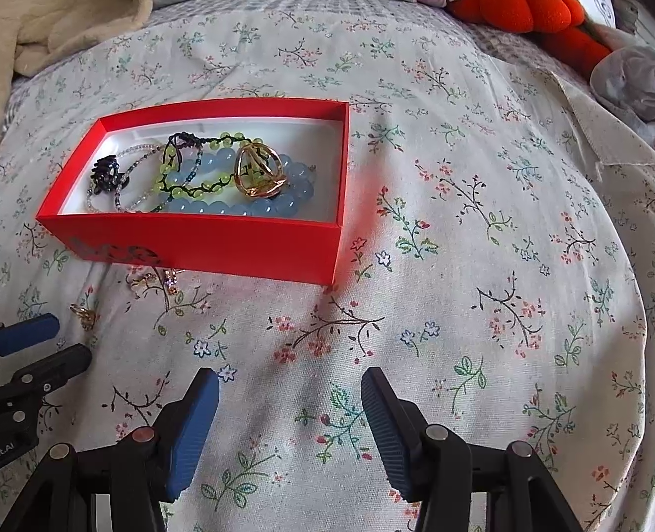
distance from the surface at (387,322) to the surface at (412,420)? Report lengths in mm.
about 81 mm
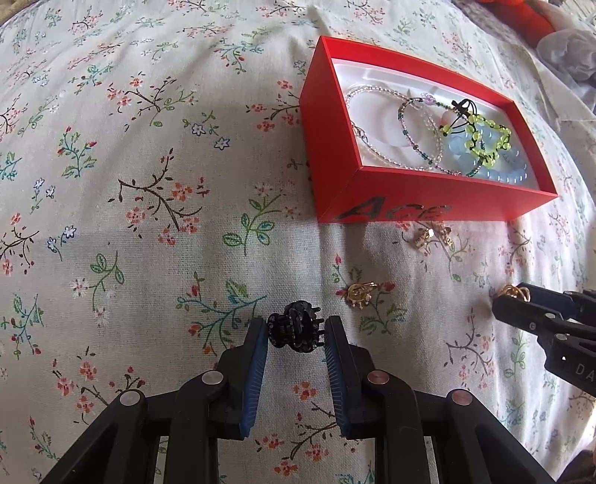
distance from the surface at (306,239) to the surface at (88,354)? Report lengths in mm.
about 140 mm
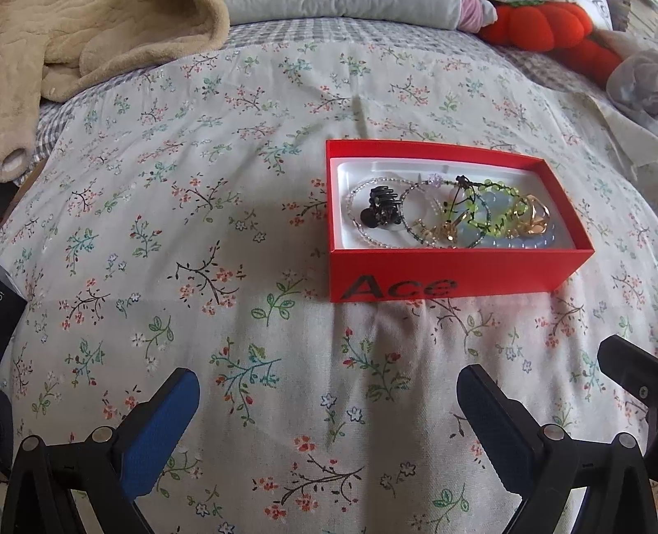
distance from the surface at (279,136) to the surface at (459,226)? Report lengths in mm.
about 214 mm
